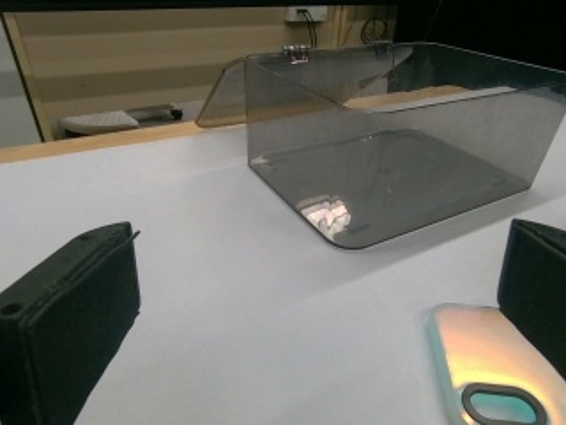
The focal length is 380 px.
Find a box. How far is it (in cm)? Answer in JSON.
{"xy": [400, 131], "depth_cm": 21.9}
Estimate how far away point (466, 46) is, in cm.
146.8
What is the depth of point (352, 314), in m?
0.214
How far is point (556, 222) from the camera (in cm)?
30.3
